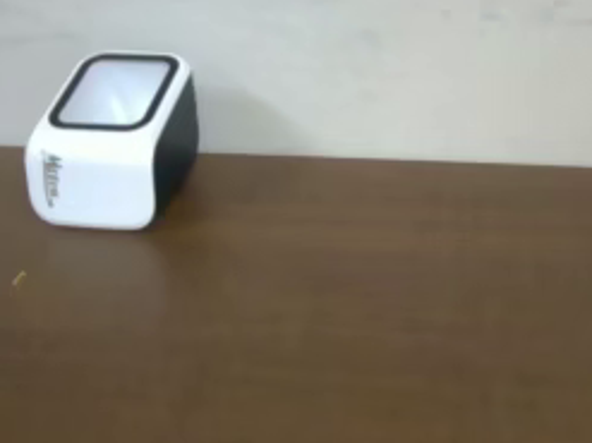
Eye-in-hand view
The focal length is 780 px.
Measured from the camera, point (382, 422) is thirty-five centimetres away.
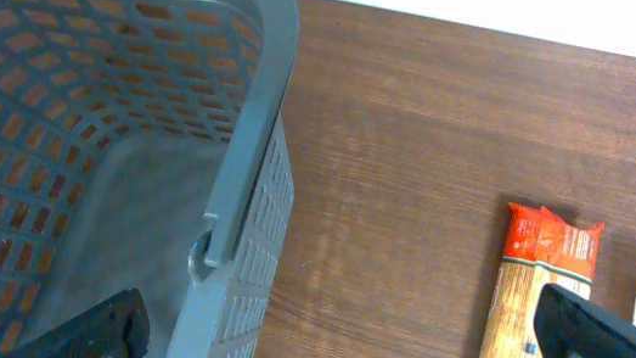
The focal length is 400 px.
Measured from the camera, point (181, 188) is forty-five centimetres away.
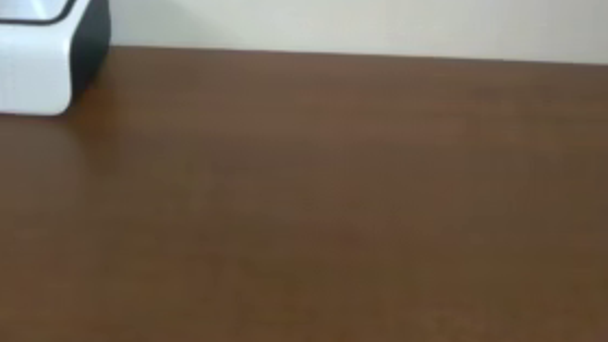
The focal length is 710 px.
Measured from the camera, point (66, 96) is fifty-one centimetres away.
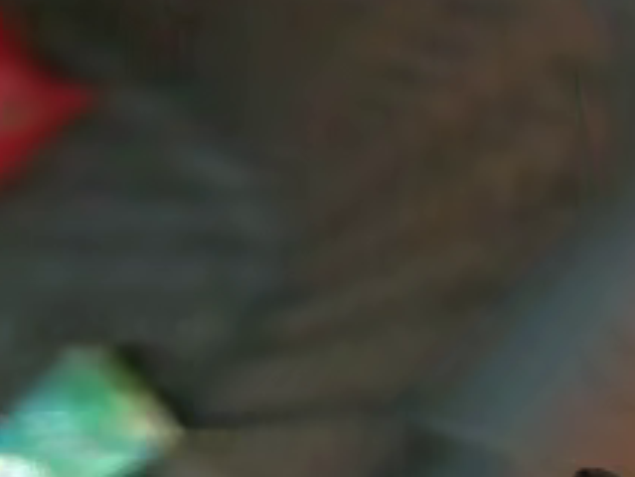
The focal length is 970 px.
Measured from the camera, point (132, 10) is forty-two centimetres away.
